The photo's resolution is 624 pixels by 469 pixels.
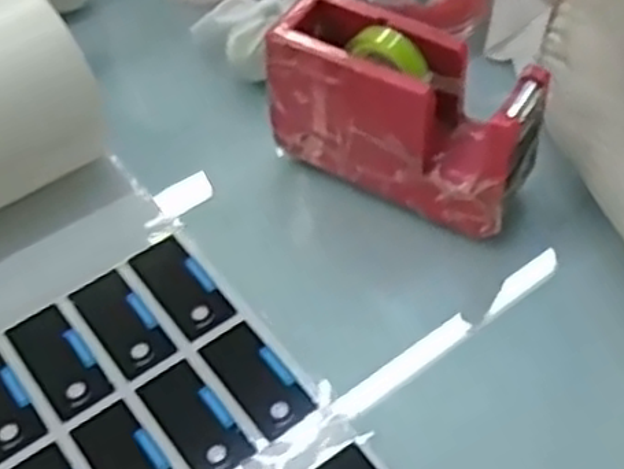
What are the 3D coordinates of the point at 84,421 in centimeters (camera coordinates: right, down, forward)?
(-9.9, 8.2, 38.7)

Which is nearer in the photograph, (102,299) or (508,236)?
(102,299)

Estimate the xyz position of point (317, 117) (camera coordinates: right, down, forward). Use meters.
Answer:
(0.003, -0.058, 0.436)

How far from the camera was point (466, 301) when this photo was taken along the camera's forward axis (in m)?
0.49

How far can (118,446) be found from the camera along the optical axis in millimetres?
379

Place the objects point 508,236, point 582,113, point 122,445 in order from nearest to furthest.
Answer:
1. point 122,445
2. point 582,113
3. point 508,236

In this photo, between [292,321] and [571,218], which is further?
[292,321]

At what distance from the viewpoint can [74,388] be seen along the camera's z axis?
39.6 cm

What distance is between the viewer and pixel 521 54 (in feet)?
1.68

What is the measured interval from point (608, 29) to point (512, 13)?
4.55 inches

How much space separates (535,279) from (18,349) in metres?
0.26

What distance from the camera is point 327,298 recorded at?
507 millimetres

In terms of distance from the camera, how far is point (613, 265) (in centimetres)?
44.3

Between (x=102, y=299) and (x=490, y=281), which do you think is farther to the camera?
(x=490, y=281)

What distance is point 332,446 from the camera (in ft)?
1.23

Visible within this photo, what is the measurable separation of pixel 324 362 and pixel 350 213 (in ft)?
0.28

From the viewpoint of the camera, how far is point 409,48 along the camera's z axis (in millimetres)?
404

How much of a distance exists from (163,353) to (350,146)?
0.443 ft

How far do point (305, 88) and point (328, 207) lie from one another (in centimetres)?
9.7

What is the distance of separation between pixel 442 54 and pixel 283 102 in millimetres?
83

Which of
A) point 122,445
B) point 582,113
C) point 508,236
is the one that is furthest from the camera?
point 508,236

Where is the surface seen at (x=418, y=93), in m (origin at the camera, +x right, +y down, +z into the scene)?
(0.047, -0.062, 0.391)

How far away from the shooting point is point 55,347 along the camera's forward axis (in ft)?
1.35
